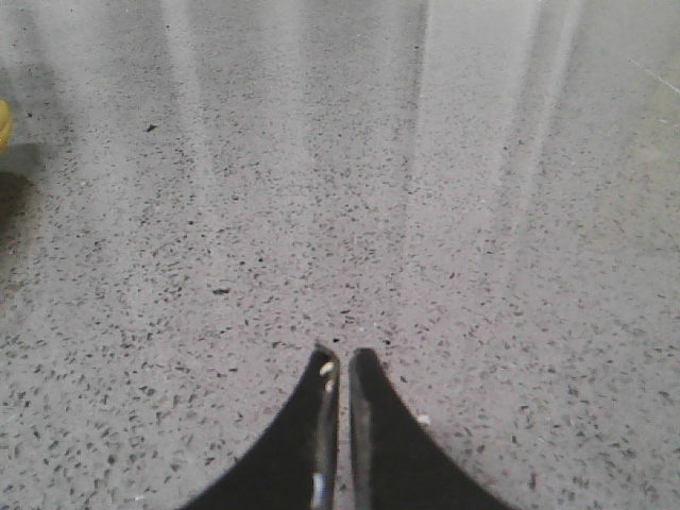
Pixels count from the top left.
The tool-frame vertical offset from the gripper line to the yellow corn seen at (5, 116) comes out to 0.038 m up.
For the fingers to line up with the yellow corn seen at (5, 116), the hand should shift 0.168 m left.
